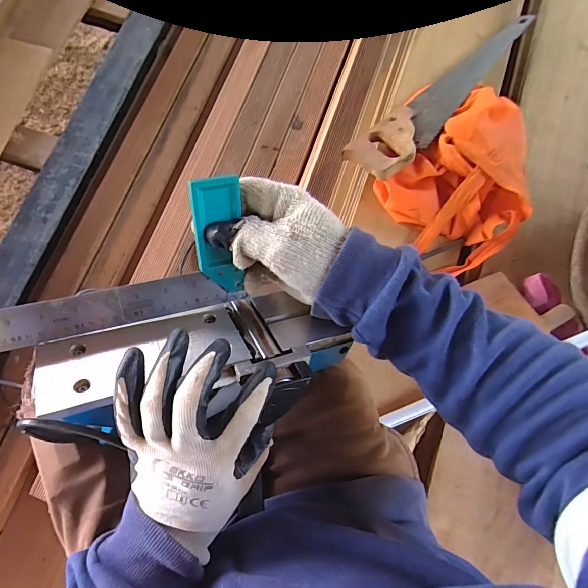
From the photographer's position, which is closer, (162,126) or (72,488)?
(72,488)

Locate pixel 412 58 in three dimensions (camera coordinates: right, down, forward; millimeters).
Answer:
(216, -447, 817)

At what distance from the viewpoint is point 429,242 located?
65.9 centimetres

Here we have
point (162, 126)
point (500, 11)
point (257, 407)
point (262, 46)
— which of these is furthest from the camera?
point (262, 46)

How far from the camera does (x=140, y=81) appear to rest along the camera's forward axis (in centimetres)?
109.6

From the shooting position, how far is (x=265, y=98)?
109.9 centimetres

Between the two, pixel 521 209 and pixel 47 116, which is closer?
pixel 521 209

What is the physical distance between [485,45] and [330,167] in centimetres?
35.0

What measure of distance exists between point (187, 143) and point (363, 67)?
0.481 m

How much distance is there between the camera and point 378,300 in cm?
29.4

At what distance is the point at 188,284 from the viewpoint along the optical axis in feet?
1.053

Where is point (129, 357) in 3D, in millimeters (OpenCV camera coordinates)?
(-117, 45, 243)

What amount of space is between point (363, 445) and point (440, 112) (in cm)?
59.2

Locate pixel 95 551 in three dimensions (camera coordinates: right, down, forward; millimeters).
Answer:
(-150, 194, 239)

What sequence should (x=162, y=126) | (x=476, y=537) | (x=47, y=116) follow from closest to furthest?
(x=476, y=537) → (x=162, y=126) → (x=47, y=116)

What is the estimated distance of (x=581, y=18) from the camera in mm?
936

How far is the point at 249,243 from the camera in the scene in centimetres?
30.0

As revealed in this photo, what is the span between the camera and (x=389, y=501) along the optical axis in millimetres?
367

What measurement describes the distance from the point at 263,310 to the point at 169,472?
0.604ft

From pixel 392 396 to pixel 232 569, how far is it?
14.86 inches

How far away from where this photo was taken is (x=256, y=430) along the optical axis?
0.305m

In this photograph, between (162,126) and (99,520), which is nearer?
(99,520)

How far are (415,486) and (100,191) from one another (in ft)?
3.071
